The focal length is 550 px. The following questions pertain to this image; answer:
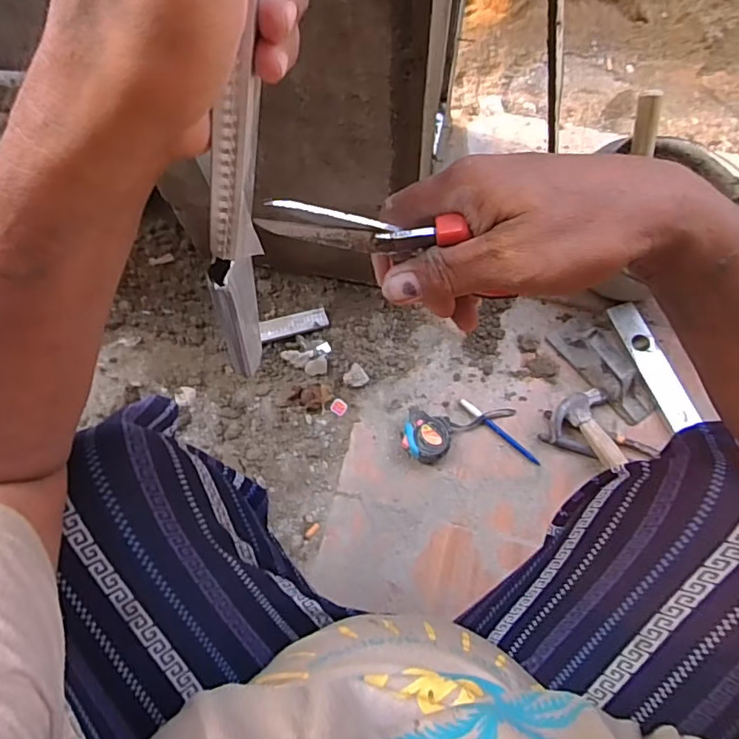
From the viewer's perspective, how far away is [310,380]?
0.84 m

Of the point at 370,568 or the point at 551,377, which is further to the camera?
the point at 551,377

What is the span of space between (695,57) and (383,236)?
1.20 metres

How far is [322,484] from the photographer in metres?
0.82

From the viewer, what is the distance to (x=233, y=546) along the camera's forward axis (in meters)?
0.42

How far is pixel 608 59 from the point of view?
1.13 meters

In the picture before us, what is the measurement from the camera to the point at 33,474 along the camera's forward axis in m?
0.30

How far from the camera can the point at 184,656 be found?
0.38 m

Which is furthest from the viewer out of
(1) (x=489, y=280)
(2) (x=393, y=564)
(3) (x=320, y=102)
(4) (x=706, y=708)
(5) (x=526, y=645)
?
(2) (x=393, y=564)

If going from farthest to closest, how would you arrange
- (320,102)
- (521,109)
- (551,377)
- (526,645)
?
(521,109) → (551,377) → (320,102) → (526,645)

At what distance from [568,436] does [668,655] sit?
48.0 centimetres

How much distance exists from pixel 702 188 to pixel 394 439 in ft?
2.09

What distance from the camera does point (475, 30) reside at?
45.12 inches

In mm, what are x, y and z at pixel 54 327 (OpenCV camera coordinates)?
(-142, -19, 246)

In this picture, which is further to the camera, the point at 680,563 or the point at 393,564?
the point at 393,564

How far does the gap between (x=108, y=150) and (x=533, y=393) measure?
2.526 feet

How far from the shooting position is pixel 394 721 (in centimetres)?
32.1

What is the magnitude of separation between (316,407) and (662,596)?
553 millimetres

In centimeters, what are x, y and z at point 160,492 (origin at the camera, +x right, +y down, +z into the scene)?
(-14.7, 8.6, 38.4)

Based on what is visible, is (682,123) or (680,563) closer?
(680,563)

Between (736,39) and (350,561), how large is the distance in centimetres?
126.4

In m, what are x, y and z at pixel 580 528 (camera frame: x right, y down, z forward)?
(0.168, 0.127, 0.434)

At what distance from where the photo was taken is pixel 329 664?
390 millimetres
